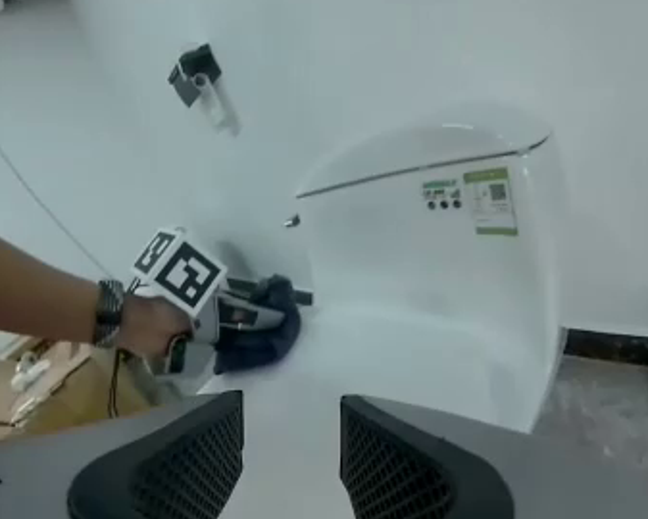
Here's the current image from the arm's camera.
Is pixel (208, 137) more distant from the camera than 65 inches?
No.
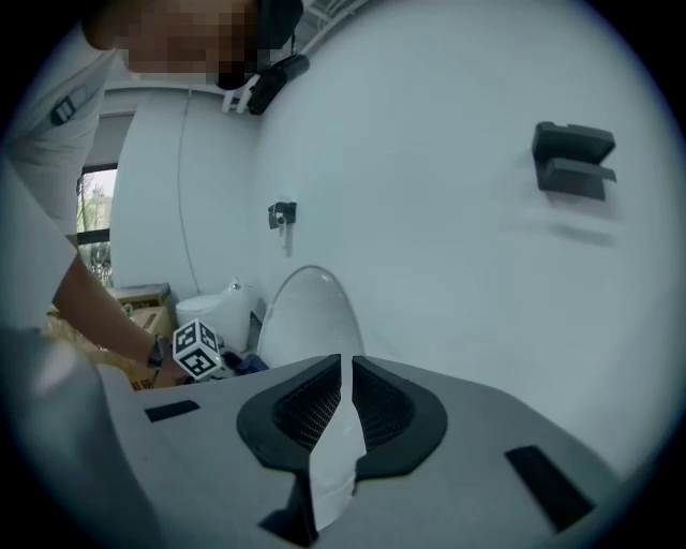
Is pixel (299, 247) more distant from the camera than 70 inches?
No.
